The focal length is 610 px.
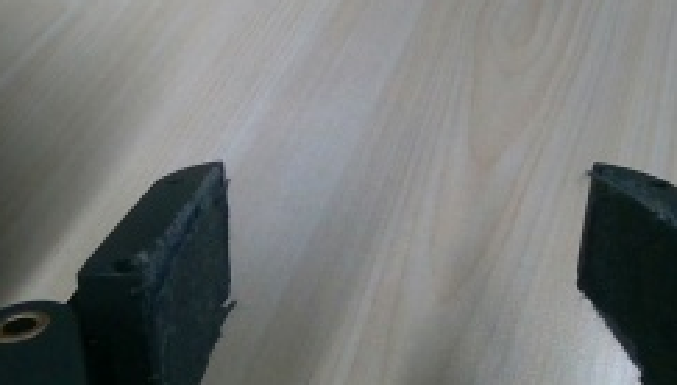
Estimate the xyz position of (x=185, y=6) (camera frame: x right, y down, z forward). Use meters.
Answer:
(-0.055, -0.067, 0.218)

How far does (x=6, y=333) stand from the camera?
0.069m

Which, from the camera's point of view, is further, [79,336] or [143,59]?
[143,59]

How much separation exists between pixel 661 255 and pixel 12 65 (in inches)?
8.06

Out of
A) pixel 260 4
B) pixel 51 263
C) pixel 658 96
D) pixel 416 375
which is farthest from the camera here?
pixel 260 4

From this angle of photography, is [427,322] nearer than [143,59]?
Yes

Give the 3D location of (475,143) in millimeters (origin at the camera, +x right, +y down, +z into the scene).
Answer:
(41, -15, 179)

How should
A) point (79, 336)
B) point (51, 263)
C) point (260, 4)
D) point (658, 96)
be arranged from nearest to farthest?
point (79, 336) → point (51, 263) → point (658, 96) → point (260, 4)

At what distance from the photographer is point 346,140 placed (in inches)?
7.17

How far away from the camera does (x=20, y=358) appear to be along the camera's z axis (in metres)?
0.064

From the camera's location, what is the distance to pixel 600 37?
200mm

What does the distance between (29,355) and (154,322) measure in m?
0.013

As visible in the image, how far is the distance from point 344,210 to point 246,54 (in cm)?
7.0

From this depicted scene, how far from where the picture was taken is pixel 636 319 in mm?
88

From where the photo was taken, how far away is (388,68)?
19.7 centimetres

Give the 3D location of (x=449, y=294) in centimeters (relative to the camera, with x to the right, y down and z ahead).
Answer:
(2.9, 2.6, 15.4)

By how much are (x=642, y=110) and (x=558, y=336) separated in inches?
3.19

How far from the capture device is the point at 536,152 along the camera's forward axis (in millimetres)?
177

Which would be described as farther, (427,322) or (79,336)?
(427,322)

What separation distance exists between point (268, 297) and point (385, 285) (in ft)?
0.099

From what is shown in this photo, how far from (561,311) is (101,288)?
11.7cm

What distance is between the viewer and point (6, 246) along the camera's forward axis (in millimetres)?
168

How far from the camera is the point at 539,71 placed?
19.3 centimetres
